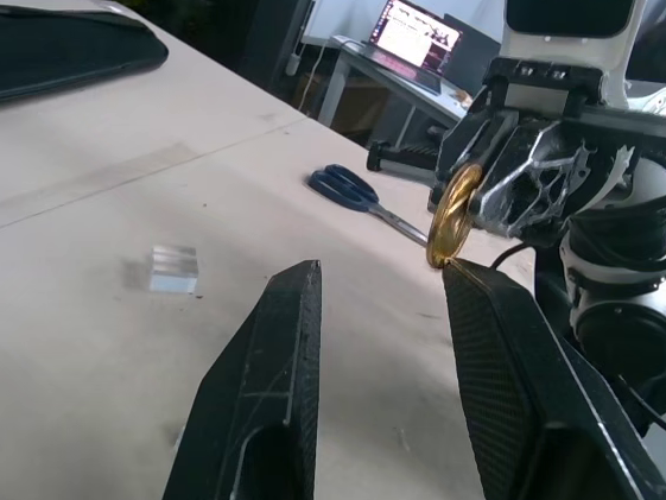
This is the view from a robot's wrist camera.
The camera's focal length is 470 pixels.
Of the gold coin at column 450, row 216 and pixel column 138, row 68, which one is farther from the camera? Pixel column 138, row 68
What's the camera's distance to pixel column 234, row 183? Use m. 0.459 m
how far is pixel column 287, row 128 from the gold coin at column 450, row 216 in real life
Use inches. 21.4 in
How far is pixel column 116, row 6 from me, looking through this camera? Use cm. 70.9 cm
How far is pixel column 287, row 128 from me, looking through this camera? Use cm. 62.5 cm
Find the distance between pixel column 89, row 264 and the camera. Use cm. 30.4 cm
